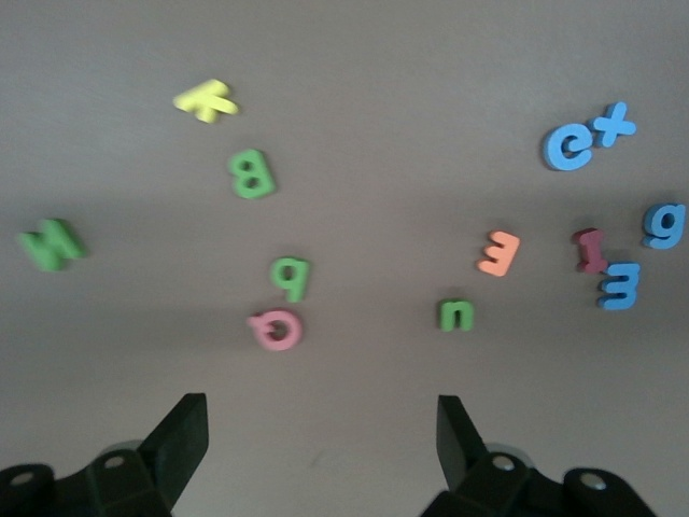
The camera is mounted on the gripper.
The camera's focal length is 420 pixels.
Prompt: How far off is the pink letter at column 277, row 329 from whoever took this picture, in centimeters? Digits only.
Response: 32.0

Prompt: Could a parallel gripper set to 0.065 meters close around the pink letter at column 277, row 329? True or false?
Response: true

